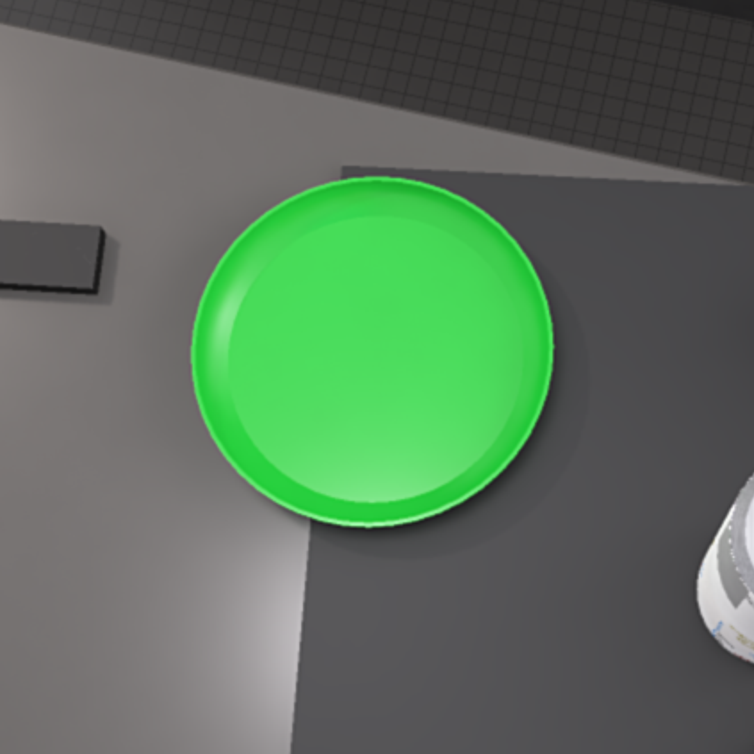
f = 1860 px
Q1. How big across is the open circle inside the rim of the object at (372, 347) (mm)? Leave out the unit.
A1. 131

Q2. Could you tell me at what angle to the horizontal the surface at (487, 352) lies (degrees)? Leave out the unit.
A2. 0

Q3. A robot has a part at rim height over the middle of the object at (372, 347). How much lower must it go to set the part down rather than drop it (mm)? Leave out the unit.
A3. 13

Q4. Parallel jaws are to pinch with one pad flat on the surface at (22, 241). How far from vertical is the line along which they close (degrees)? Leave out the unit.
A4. 0

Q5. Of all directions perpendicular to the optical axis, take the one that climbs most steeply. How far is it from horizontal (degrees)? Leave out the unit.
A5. 15

